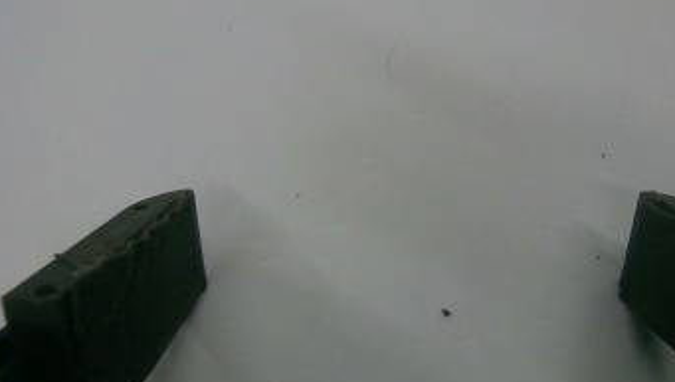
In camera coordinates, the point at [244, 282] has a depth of 10 cm.
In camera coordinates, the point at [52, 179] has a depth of 12 cm.
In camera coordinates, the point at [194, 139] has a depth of 12 cm.
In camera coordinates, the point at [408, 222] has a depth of 11 cm.
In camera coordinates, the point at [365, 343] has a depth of 10 cm.
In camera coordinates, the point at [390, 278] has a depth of 10 cm.
